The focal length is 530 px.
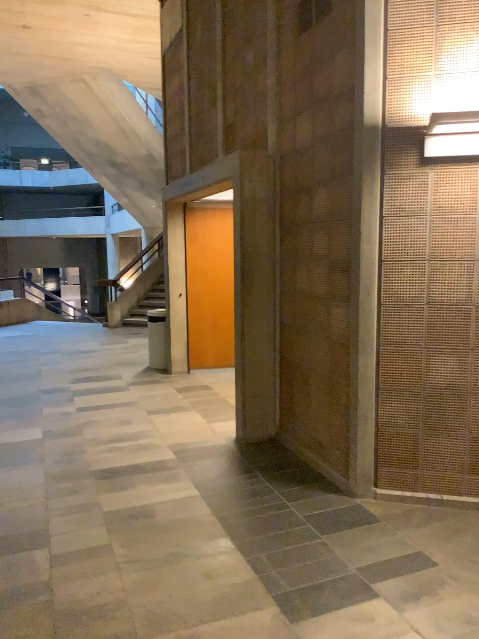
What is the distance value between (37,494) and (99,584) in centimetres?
111

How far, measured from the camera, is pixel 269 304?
4.13 metres

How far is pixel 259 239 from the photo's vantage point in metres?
4.03

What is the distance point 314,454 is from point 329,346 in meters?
0.80

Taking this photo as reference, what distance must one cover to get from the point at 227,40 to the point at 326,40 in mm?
1863

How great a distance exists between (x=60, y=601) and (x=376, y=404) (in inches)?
77.6

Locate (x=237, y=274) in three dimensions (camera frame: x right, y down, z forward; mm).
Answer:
(-12, -296, 4141)

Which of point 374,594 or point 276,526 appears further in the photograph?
point 276,526

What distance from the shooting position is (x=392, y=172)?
3.03m

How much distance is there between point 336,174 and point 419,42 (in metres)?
0.82

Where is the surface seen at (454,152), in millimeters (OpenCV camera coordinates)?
(1179, -876, 2898)

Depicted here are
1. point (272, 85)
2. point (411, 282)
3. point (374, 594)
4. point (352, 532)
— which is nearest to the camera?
point (374, 594)

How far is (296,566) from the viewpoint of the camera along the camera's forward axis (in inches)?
101

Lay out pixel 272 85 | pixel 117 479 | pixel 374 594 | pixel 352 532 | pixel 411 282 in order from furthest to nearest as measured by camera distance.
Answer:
1. pixel 272 85
2. pixel 117 479
3. pixel 411 282
4. pixel 352 532
5. pixel 374 594

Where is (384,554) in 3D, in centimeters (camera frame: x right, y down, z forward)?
(73, 121, 265)

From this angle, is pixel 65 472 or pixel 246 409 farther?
pixel 246 409

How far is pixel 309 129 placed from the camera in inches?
140

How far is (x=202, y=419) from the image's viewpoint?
481 centimetres

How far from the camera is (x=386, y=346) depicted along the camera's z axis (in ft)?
10.4

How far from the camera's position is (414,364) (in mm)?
3119

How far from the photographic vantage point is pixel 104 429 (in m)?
4.48

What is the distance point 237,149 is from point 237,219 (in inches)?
33.8

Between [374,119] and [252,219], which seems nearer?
[374,119]
